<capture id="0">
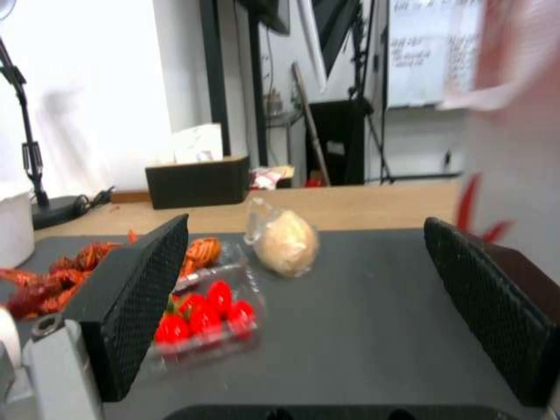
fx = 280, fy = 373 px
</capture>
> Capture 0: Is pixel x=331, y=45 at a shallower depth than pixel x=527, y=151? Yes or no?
no
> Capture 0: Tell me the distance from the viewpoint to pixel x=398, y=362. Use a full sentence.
The camera is separated from pixel x=398, y=362 by 244 mm.
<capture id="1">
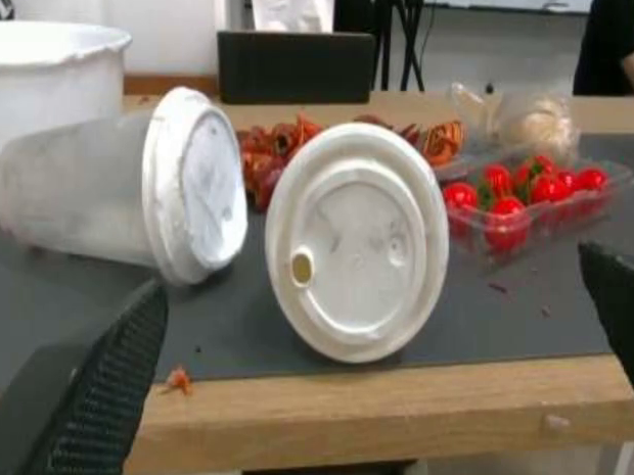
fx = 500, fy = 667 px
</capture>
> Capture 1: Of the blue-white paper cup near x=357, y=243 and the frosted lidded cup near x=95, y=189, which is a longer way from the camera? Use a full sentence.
Out of the blue-white paper cup near x=357, y=243 and the frosted lidded cup near x=95, y=189, the one further from the camera is the frosted lidded cup.
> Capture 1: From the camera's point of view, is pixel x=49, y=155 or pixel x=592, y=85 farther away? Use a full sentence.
Between pixel x=592, y=85 and pixel x=49, y=155, the object deeper in the scene is pixel x=592, y=85.
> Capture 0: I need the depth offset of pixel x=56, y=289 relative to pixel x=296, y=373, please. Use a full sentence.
The depth offset of pixel x=56, y=289 relative to pixel x=296, y=373 is 113 mm.
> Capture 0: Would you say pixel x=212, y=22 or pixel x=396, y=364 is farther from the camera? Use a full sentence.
Comparing pixel x=396, y=364 and pixel x=212, y=22, the more distant object is pixel x=212, y=22.
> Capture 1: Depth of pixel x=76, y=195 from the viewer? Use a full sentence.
The image puts pixel x=76, y=195 at a depth of 292 mm.
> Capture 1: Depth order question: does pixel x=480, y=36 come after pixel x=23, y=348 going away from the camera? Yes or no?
yes
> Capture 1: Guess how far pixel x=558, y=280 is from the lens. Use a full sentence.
The distance from the camera to pixel x=558, y=280 is 334 mm.
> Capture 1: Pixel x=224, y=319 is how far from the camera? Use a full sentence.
Pixel x=224, y=319 has a depth from the camera of 289 mm.
